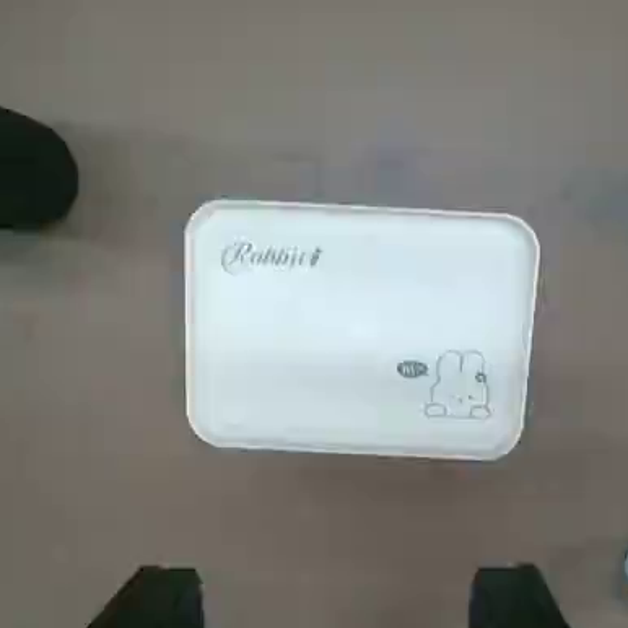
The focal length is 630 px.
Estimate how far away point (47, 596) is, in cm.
62.0
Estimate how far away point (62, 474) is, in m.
0.595
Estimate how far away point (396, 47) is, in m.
0.518
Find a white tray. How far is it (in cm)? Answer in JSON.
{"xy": [363, 331], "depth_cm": 56.6}
